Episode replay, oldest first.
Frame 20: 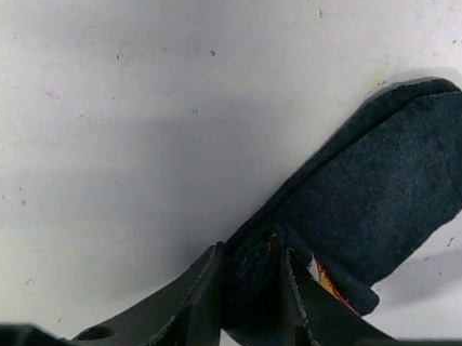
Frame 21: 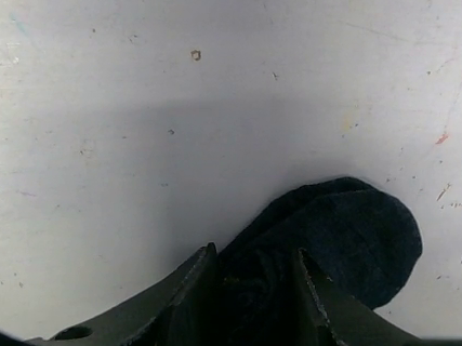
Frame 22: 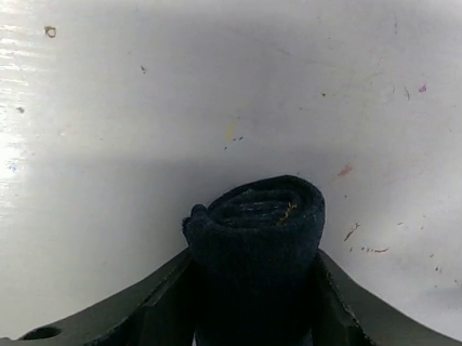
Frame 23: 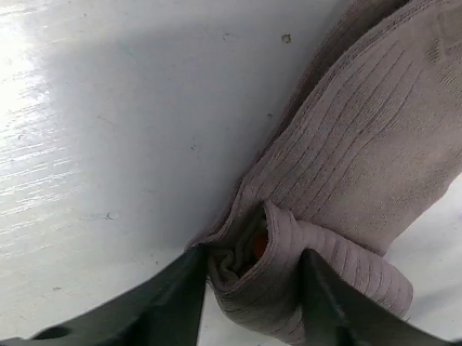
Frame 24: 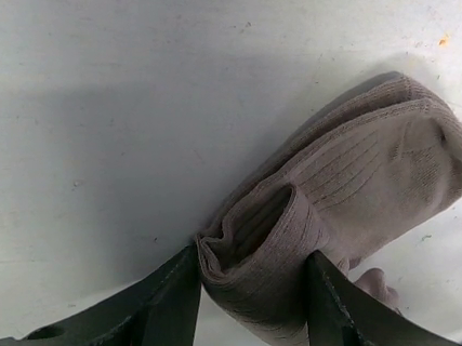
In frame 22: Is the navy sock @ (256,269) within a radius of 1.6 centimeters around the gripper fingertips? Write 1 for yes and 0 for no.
0

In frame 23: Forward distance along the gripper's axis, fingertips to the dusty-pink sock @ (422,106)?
2.7 centimeters in the pointing direction.

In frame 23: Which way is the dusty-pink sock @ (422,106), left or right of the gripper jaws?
Right for the dusty-pink sock @ (422,106).

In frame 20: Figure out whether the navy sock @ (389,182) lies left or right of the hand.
Right, that's it.

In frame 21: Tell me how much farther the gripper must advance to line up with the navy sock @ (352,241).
Close to 1.0 centimeters.

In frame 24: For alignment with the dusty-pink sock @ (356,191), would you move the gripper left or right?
That's right.

